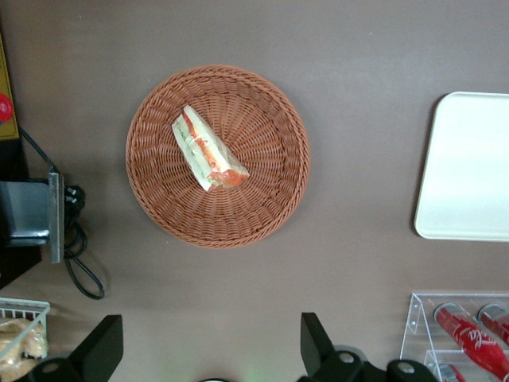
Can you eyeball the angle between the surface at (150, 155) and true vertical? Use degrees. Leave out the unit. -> 36
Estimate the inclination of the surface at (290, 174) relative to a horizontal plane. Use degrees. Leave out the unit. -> 59
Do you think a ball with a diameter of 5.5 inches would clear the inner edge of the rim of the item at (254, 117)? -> yes
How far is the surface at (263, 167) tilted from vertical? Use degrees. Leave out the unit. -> 86
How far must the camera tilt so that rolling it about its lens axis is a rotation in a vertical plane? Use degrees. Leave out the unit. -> 75
